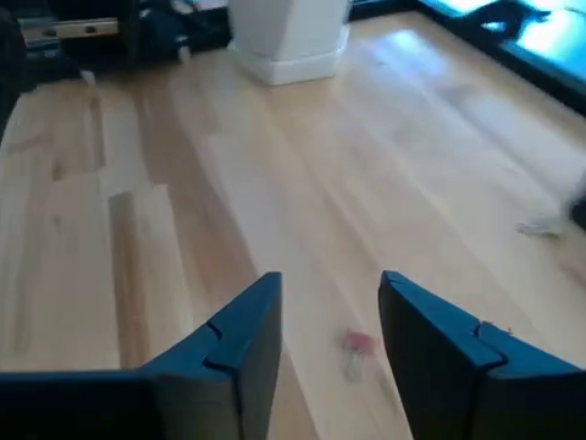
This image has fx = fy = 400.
- farther one between the surface at <0, 240> and the surface at <442, 344>: surface at <0, 240>
- front-most of the surface at <123, 339>, the surface at <166, 84>: surface at <123, 339>
- the surface at <426, 49> or the surface at <448, 225> nearer camera: surface at <448, 225>
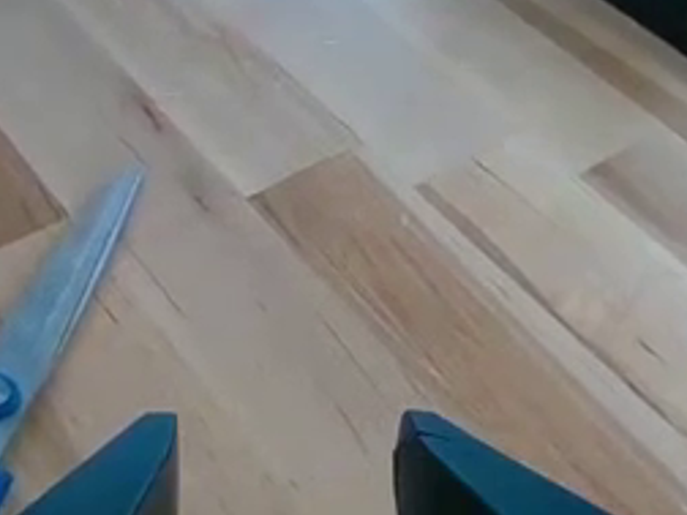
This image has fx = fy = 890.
- farther one between the surface at <317, 513> and the surface at <134, 213>: surface at <134, 213>
- front-most of the surface at <216, 369>, the surface at <192, 143>: surface at <216, 369>
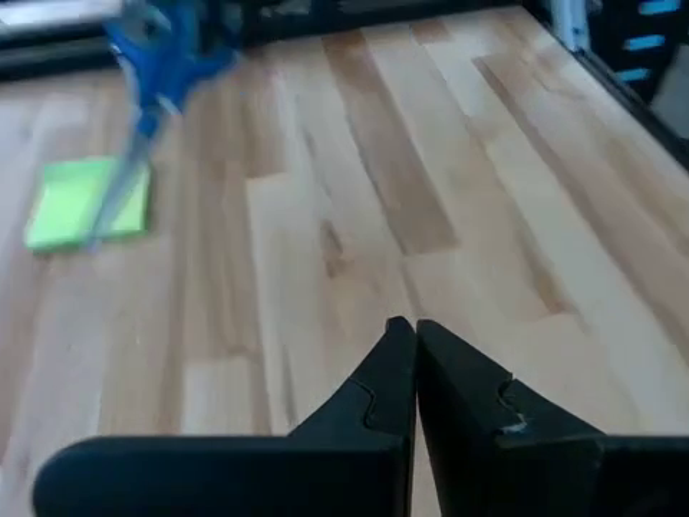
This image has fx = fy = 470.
- farther one between the surface at <270, 42> and the surface at <517, 142>: surface at <270, 42>
- front-most of the surface at <632, 55>, the surface at <349, 78>: surface at <349, 78>
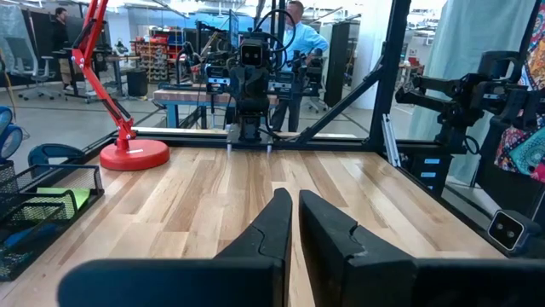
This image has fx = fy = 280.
- farther one between the surface at <295, 207> and the surface at <441, 27>: surface at <441, 27>
- front-most of the surface at <173, 188>, the surface at <238, 244>: surface at <238, 244>
